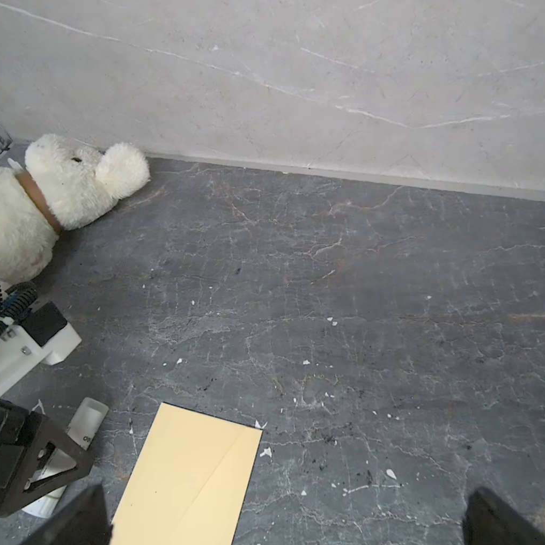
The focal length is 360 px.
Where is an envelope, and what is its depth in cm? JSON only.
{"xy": [177, 516], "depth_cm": 31.4}
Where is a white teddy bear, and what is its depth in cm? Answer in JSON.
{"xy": [16, 207], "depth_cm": 42.8}
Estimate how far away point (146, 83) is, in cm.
51.3
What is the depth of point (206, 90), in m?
0.497
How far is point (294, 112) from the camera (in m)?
0.484
